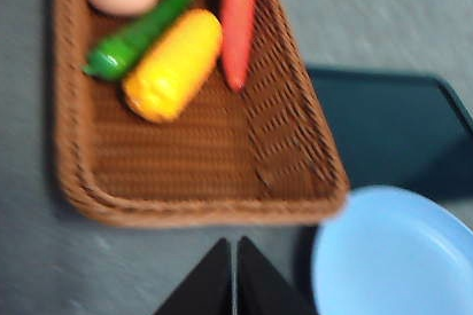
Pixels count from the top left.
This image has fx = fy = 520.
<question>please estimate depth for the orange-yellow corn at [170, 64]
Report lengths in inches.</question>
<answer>14.9 inches.</answer>
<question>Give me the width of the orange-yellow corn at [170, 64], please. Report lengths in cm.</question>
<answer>4.8 centimetres.</answer>
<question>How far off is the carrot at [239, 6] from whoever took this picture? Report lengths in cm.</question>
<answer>46.3 centimetres.</answer>
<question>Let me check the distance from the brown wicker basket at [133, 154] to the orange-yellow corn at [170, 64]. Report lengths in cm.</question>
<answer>7.1 centimetres.</answer>
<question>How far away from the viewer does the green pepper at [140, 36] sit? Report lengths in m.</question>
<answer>0.407 metres.</answer>
